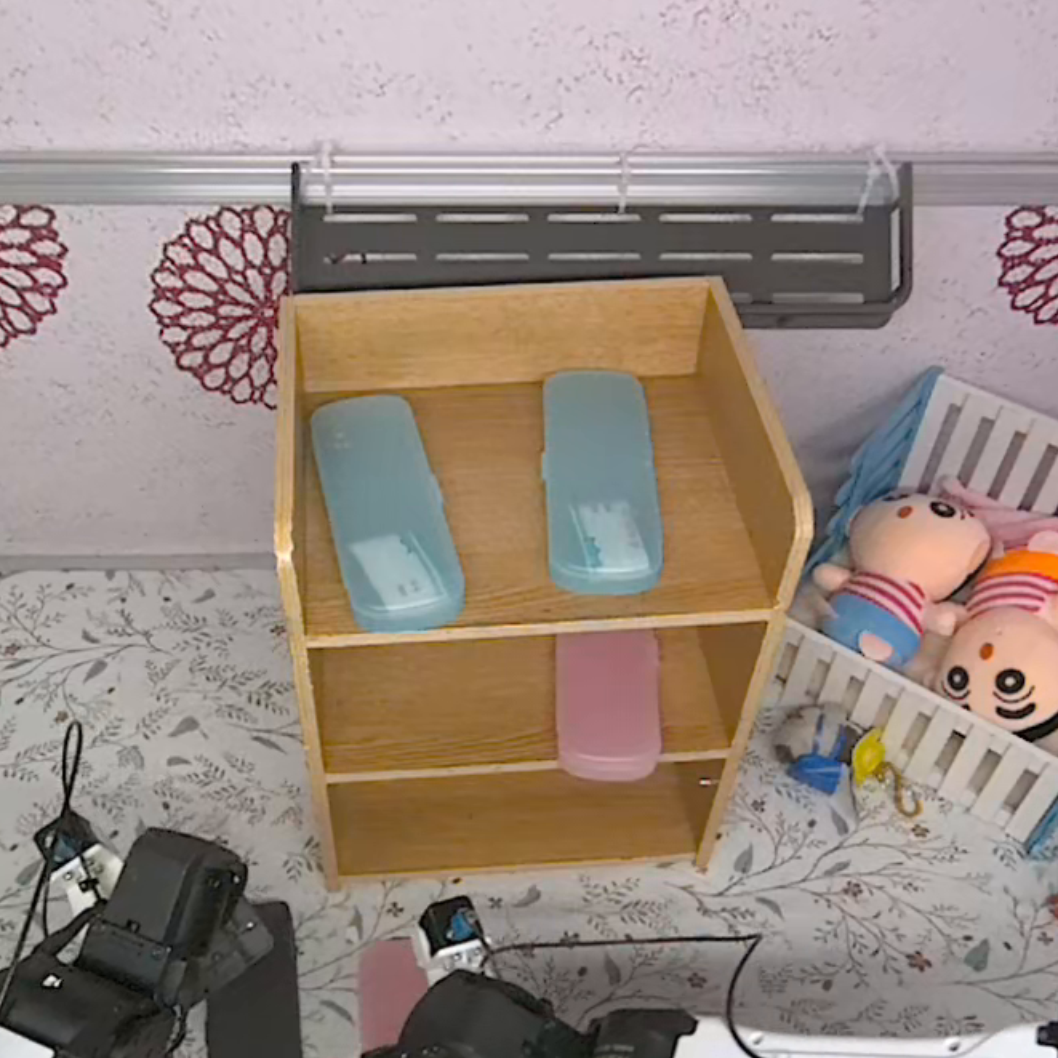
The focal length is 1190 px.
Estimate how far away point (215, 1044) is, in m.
0.890
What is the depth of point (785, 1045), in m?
0.552
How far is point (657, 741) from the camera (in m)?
0.863
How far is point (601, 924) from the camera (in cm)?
97.9
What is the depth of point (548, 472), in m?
0.829
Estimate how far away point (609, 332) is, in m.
0.881
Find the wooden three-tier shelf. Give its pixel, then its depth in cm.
(437, 757), 87.7 cm
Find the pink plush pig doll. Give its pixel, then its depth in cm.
(909, 553), 105.0 cm
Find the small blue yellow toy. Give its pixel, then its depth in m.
(857, 754), 1.040 m
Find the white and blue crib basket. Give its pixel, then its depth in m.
(989, 580), 1.046 m
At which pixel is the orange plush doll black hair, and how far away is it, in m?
(1026, 650), 0.985 m
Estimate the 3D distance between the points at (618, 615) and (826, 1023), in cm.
39.3
